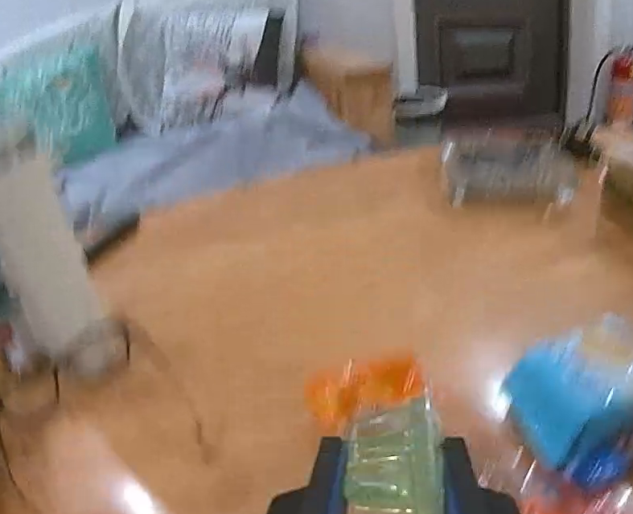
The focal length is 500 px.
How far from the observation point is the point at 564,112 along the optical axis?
2236mm

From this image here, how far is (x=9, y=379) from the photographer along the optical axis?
0.384 m

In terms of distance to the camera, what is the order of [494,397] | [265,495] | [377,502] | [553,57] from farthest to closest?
[553,57] → [494,397] → [265,495] → [377,502]

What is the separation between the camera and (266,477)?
27.0 cm

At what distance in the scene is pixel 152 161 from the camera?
1.215 metres

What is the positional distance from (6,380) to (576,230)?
0.583 metres

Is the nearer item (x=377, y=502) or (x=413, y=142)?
(x=377, y=502)

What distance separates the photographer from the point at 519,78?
2.127 meters

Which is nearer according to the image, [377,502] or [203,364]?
[377,502]

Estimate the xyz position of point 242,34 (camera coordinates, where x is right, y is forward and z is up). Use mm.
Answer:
(-245, 1410, 691)

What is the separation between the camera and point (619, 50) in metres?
1.807

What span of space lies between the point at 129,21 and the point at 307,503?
164.7 cm

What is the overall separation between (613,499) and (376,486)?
0.644ft

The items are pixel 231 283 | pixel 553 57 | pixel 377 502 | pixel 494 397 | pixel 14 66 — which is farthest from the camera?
pixel 553 57

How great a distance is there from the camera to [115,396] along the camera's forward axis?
35.1 centimetres

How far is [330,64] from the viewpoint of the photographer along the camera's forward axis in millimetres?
1186

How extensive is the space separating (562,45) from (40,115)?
2249mm

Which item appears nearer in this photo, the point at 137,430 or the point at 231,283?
the point at 137,430

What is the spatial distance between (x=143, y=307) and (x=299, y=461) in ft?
0.808

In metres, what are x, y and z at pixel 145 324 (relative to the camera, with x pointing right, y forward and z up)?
(-0.157, 0.428, -0.056)

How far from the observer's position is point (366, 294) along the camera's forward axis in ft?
1.359

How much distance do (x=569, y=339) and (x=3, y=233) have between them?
15.38 inches

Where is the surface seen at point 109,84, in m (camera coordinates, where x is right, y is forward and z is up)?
(-0.678, 1.436, 0.568)
